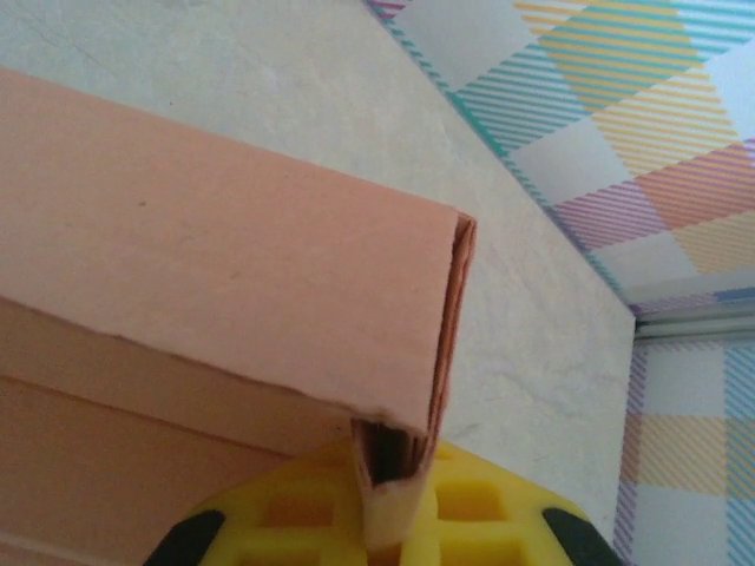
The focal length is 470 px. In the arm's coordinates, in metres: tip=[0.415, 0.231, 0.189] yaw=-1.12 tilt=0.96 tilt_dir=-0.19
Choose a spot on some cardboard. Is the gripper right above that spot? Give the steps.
Cardboard: at (203, 282)
Spot straight below the gripper: (144, 429)
Gap right in the picture ≈ -0.040 m, ignoring height (the point only appears right of the landing spot because of the viewpoint)
Gap up in the picture ≈ 0.029 m
Picture right, in the arm's axes = (cos(yaw), sin(yaw)) = (cos(-1.12), sin(-1.12)) = (0.436, -0.900)
Picture up, in the arm's axes = (-sin(yaw), cos(yaw)) = (0.900, 0.436)
Move = gap right × picture right + gap up × picture up = -0.040 × (0.436, -0.900) + 0.029 × (0.900, 0.436) = (0.009, 0.049) m
New position = tip + move = (0.415, 0.231) + (0.009, 0.049) = (0.424, 0.280) m
Distance to move = √(0.009² + 0.049²) = 0.050 m
Lined up (within 0.02 m)? 0.050 ≥ 0.02, so no
